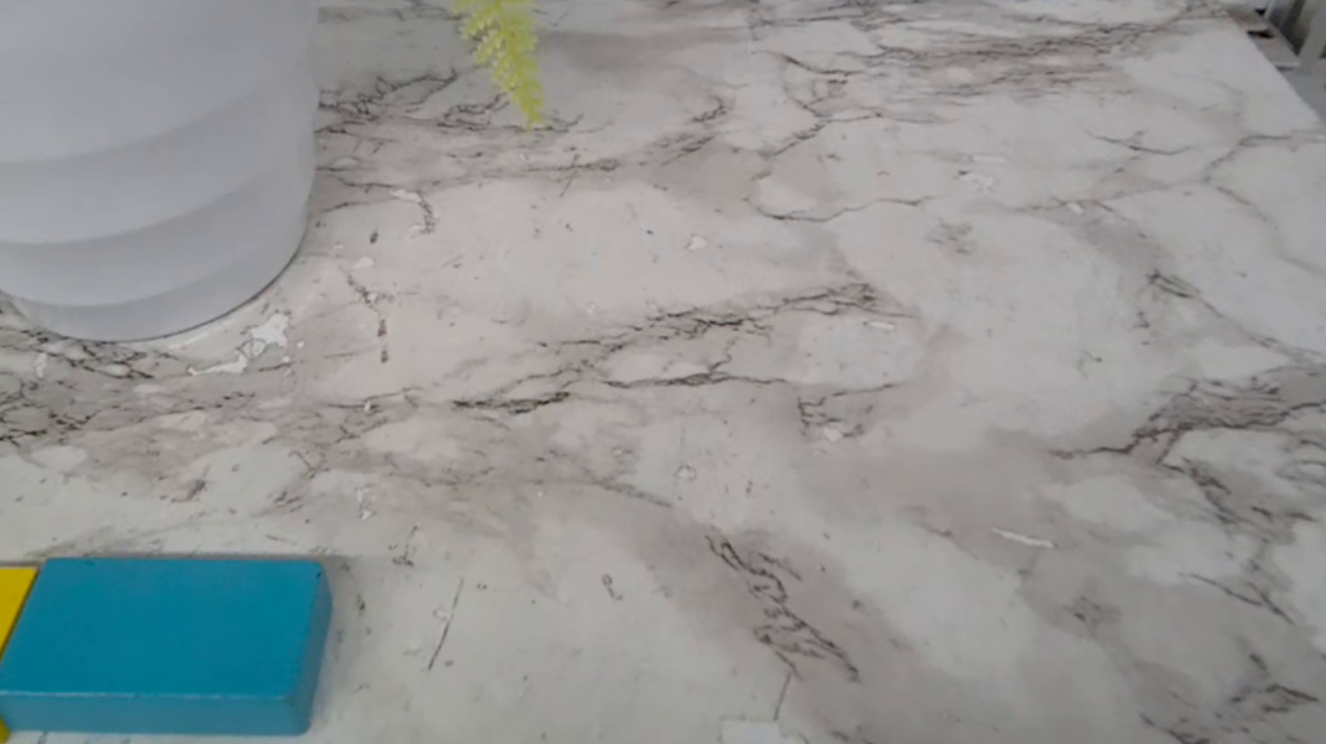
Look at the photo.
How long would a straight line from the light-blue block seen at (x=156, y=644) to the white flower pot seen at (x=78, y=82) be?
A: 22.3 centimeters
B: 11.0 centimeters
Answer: B
